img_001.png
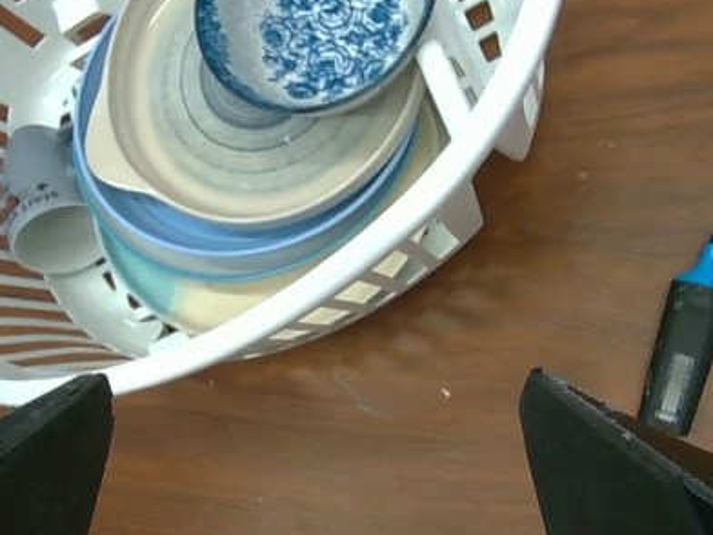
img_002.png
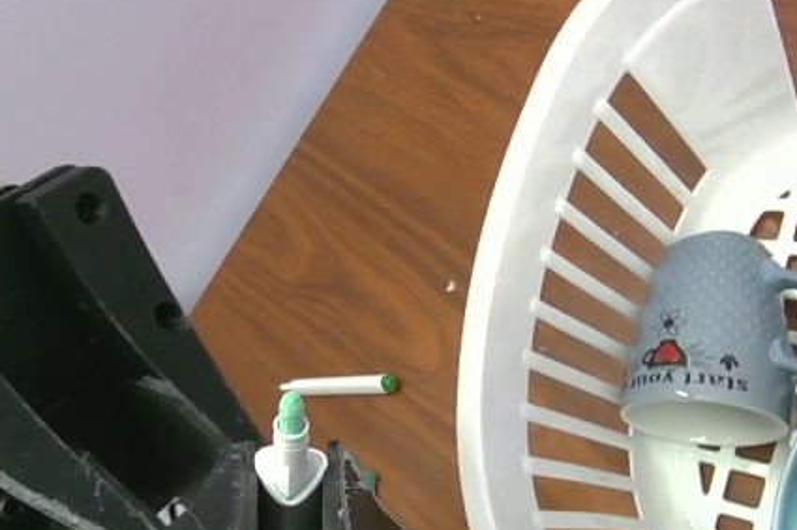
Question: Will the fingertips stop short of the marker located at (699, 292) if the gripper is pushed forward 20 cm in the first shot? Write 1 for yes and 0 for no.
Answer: 0

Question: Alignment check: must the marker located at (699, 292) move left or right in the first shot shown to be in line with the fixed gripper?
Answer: left

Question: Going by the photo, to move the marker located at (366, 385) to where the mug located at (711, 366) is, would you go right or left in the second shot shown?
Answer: right

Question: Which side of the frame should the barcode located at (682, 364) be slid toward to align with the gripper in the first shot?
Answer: left

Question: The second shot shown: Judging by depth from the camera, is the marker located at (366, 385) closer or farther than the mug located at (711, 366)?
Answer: farther

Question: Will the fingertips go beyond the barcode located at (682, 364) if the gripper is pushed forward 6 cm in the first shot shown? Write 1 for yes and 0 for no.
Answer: 0

